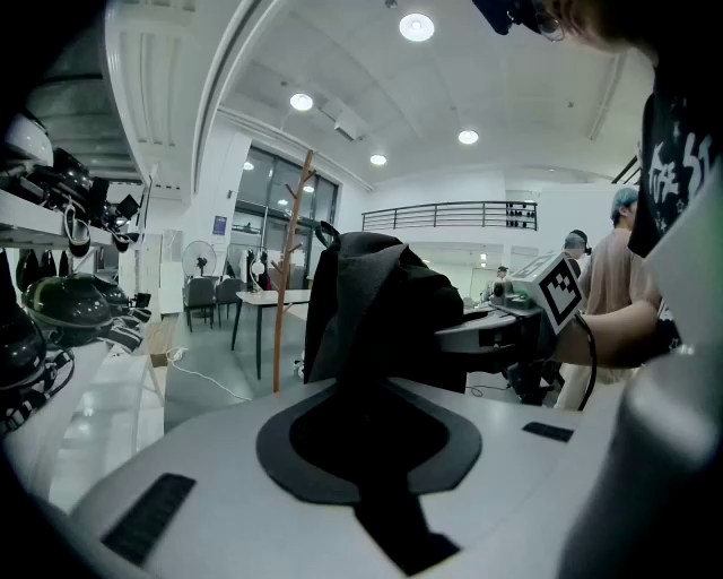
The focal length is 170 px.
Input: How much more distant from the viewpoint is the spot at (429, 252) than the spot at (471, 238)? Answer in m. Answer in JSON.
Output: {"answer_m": 1.18}
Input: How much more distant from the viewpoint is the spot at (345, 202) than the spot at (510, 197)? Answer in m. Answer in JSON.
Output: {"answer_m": 2.36}
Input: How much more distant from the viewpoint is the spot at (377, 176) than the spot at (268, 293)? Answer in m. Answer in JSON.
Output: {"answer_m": 4.11}
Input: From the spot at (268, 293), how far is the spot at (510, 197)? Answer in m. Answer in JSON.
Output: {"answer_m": 6.19}
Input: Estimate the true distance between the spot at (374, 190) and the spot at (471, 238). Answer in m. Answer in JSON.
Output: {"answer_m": 4.12}
